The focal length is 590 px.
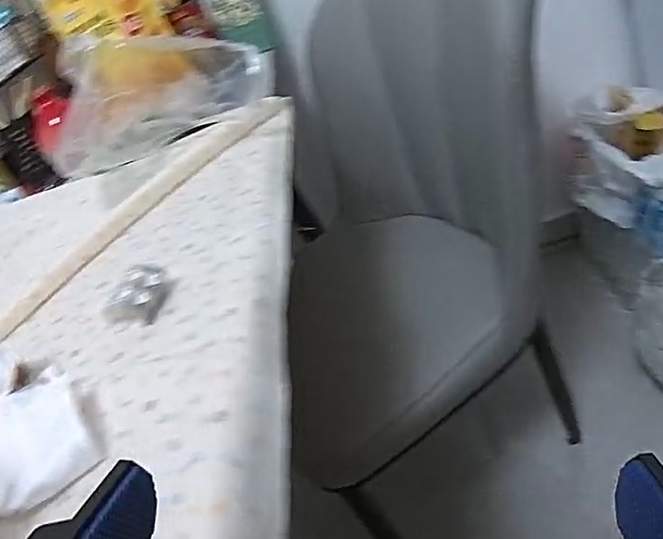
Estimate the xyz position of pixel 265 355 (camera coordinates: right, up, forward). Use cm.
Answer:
(-3.9, -5.0, 33.8)

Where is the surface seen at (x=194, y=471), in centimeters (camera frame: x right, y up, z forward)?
(-6.8, -9.7, 26.6)

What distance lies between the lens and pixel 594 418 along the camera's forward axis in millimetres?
994

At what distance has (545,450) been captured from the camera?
0.99m

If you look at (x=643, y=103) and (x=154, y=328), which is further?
(x=643, y=103)

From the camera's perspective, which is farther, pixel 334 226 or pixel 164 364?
pixel 334 226

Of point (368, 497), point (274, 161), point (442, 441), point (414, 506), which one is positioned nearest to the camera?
point (274, 161)

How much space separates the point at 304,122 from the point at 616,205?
64.2 centimetres

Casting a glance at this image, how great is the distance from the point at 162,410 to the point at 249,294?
0.322ft

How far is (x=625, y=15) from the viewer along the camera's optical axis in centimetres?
105.9

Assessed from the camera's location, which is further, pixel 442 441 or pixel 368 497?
pixel 442 441

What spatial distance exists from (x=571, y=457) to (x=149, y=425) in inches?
34.47

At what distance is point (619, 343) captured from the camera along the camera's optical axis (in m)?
1.10

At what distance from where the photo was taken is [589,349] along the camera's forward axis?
1120 mm

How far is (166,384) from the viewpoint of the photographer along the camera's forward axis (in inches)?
12.98

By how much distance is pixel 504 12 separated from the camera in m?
0.53

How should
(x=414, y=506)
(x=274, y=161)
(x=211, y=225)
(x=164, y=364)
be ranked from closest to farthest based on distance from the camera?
1. (x=164, y=364)
2. (x=211, y=225)
3. (x=274, y=161)
4. (x=414, y=506)

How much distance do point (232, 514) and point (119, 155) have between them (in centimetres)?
43.6

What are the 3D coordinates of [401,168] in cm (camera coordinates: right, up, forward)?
(11.0, 16.1, 91.7)

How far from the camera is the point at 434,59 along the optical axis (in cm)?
76.7

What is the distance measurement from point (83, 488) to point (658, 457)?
3.088 feet

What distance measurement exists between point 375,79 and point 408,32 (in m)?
0.10

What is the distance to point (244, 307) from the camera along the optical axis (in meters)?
0.36
